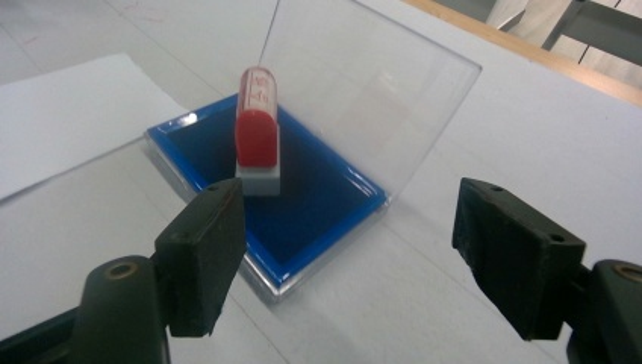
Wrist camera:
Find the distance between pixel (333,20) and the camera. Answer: Approx. 22 cm.
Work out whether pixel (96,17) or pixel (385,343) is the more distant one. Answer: Pixel (96,17).
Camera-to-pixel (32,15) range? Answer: Approx. 31 cm.
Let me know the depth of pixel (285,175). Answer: Approx. 20 cm.
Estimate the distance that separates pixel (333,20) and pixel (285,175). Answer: Approx. 11 cm.
